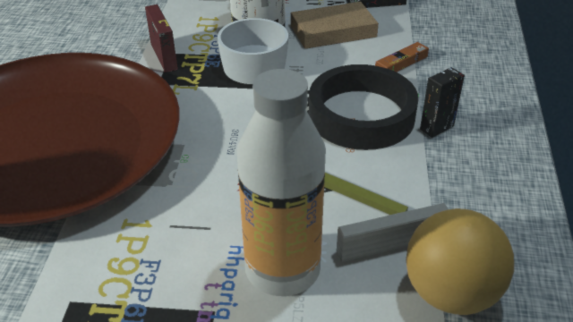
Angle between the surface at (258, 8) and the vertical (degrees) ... 0
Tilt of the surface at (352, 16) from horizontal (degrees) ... 0
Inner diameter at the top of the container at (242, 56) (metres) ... 0.062
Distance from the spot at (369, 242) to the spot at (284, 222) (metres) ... 0.089
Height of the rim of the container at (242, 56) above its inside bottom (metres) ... 0.028
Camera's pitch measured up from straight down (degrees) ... 49
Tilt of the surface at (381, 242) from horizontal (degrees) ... 90
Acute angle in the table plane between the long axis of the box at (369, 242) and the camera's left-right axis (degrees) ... 17
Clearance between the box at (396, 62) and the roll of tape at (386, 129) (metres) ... 0.019
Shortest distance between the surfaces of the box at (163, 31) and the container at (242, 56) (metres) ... 0.041
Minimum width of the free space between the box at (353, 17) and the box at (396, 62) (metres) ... 0.044
